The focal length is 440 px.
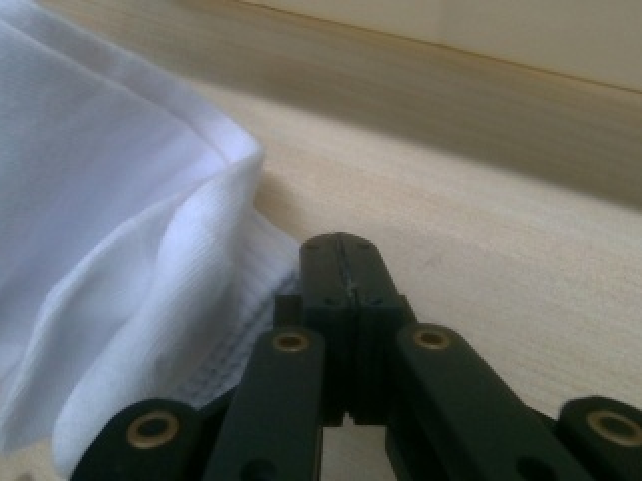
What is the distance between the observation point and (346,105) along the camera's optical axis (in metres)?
0.130

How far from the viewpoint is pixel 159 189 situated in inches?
4.00

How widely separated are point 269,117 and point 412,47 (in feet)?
0.155

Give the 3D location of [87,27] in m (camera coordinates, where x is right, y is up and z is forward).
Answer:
(-0.084, 0.077, 0.150)

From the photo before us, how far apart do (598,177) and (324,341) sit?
0.091m

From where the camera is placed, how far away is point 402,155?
0.125 meters

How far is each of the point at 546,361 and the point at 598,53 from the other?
0.251ft

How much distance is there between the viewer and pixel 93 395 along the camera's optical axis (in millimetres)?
84

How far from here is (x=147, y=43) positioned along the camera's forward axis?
0.145 meters

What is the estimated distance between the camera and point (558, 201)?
116mm

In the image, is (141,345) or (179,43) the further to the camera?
(179,43)

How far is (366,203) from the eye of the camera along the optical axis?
12.3 centimetres

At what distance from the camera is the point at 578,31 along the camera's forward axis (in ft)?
0.347

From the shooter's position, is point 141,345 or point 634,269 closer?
point 141,345

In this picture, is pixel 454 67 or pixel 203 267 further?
pixel 454 67

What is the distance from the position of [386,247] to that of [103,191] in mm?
72

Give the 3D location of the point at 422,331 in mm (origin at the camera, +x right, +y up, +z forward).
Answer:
(16, -15, 72)
